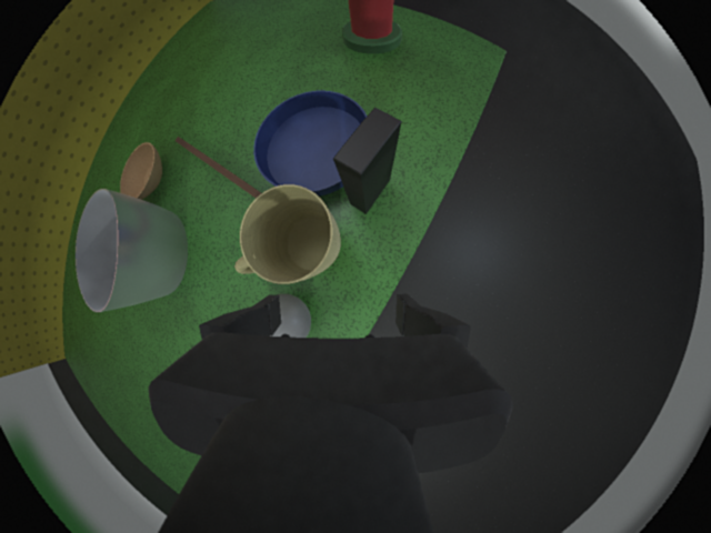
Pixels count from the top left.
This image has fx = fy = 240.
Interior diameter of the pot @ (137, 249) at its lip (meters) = 0.139
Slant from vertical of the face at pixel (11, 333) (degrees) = 0
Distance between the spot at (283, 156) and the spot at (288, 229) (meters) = 0.091
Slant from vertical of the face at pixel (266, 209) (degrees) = 2
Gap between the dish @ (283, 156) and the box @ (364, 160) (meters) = 0.009
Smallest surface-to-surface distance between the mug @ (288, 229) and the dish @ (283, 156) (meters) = 0.014
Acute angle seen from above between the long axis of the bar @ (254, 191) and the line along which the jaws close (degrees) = 36
